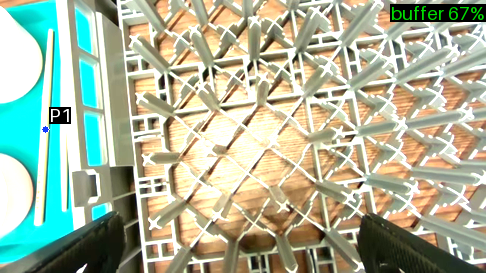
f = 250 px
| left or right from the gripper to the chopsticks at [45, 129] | Left. |
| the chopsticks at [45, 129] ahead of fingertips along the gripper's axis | 199 mm. |
